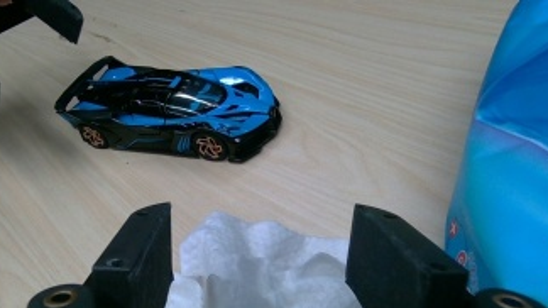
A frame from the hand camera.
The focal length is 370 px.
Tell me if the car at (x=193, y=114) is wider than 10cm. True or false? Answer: false
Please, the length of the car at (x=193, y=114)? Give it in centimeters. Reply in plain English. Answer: I'd say 15.3cm.
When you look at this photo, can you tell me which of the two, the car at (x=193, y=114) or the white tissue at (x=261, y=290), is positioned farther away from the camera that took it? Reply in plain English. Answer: the car
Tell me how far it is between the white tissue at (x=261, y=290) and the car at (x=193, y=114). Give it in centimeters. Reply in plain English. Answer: approx 12.7cm
